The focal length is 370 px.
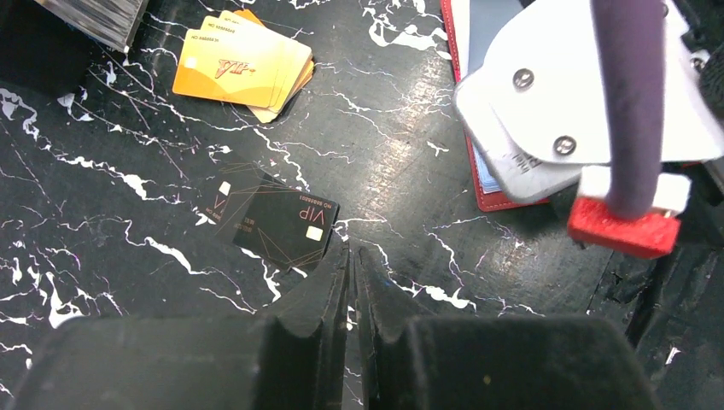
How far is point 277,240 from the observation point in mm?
274

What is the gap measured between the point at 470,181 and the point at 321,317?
8.05 inches

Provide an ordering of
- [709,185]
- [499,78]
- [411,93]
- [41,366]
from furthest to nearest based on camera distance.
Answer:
[411,93] → [709,185] → [499,78] → [41,366]

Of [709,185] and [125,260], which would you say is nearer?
[709,185]

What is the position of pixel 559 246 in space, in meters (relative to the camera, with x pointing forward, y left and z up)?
(0.242, -0.135, -0.025)

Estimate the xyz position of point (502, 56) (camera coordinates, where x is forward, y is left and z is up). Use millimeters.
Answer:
(96, -38, 40)

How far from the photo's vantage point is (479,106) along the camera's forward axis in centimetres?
10.1

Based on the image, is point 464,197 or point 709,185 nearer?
point 709,185

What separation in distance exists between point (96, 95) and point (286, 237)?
0.219 meters

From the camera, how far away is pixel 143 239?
29.9 centimetres

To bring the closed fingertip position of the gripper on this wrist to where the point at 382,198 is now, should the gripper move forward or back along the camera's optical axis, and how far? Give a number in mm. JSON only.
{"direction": "forward", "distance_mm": 117}

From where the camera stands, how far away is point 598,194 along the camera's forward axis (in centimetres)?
8.1

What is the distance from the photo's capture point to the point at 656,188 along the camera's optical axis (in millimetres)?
69

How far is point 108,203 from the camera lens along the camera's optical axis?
30.8cm

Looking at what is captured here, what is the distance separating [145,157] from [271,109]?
119mm

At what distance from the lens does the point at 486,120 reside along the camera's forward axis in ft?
0.332

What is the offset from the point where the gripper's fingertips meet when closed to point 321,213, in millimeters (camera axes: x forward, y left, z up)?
(121, 22, 14)

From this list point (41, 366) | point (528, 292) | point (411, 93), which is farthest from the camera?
point (411, 93)

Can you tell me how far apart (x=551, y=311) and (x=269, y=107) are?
24.4 centimetres

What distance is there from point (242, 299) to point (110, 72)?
0.231m

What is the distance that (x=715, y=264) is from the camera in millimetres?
228

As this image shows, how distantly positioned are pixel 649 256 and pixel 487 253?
17.1 centimetres

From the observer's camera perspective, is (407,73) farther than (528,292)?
Yes

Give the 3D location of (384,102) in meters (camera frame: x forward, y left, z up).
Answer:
(0.272, -0.022, 0.078)

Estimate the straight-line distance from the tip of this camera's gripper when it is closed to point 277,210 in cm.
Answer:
13.8

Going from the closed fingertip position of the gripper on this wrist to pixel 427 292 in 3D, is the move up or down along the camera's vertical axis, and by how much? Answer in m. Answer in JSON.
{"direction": "down", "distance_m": 0.040}

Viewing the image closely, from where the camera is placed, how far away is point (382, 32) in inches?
10.92
